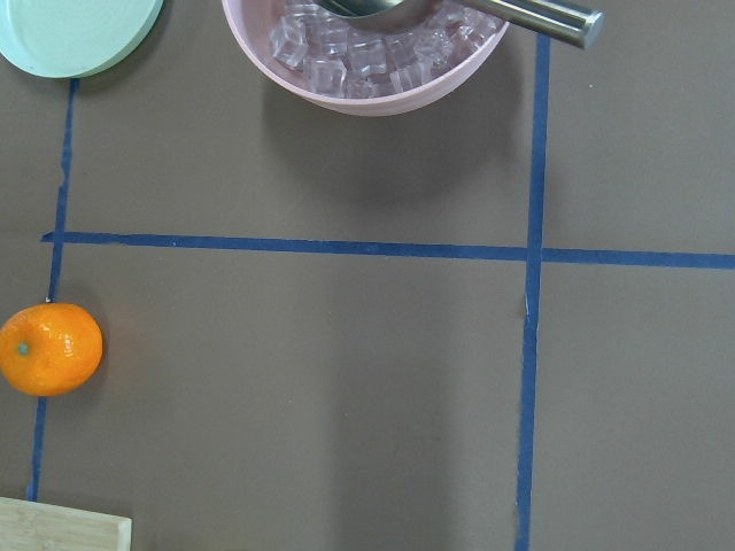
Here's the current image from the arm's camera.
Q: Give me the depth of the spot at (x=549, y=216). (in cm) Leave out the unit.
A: 39.1
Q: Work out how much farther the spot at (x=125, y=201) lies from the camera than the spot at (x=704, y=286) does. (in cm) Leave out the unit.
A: 9.3
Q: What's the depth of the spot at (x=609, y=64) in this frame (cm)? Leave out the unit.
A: 39.0
